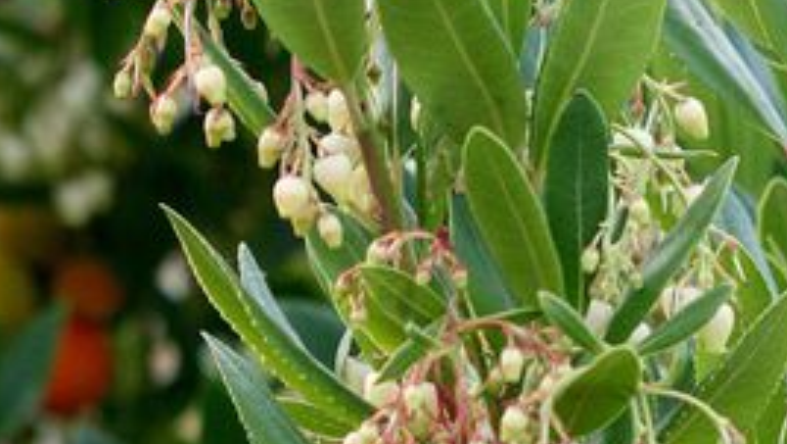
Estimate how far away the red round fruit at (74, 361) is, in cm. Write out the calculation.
Edge pixels: (92, 319), (66, 419)
Actual size ≈ 2.9 cm
Size in the image = √((92 - 66)² + (419 - 319)²) = 103 px
Focal length ≈ 5200 px
Depth = focal length · actual size / size in the image = 5200 · 2.9 / 103 = 146.4 cm
